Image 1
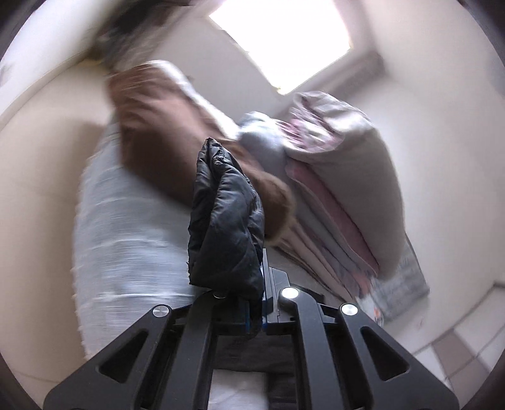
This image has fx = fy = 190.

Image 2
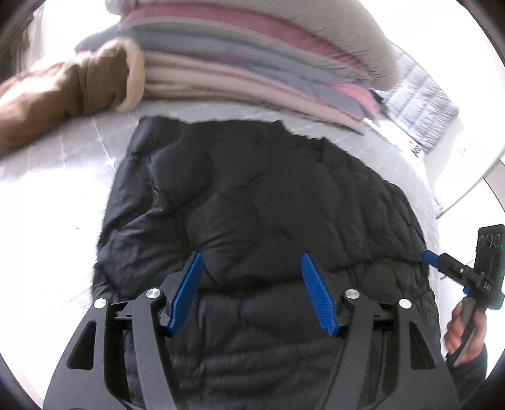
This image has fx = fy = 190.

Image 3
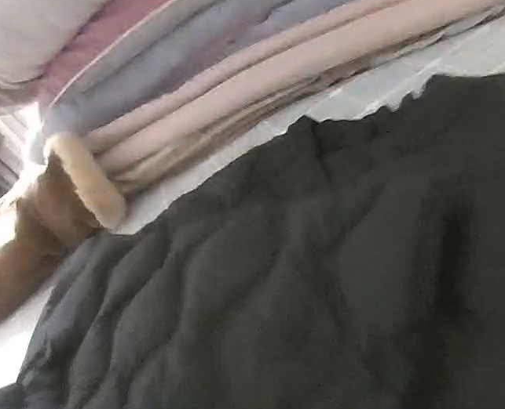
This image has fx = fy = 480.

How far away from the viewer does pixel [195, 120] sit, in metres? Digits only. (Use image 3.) 0.63
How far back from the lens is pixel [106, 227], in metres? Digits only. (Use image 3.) 0.67
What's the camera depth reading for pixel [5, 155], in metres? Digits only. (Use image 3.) 2.29
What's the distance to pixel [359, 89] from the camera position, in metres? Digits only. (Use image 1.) 2.62
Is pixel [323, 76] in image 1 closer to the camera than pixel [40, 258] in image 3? no
